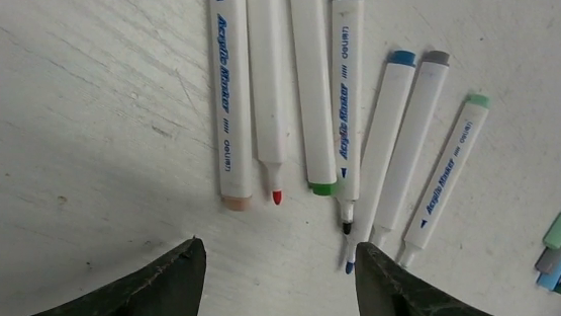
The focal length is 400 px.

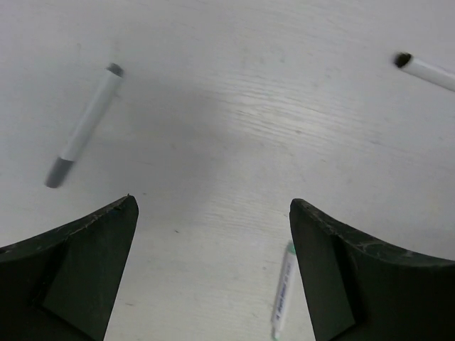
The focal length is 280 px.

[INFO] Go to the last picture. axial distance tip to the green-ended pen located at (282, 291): 5mm
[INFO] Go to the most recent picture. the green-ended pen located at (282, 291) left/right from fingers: right by 67mm
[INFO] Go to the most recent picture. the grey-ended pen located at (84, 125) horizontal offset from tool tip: left by 115mm
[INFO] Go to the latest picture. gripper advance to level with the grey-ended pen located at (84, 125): 103mm
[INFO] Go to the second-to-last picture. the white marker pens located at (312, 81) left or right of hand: right
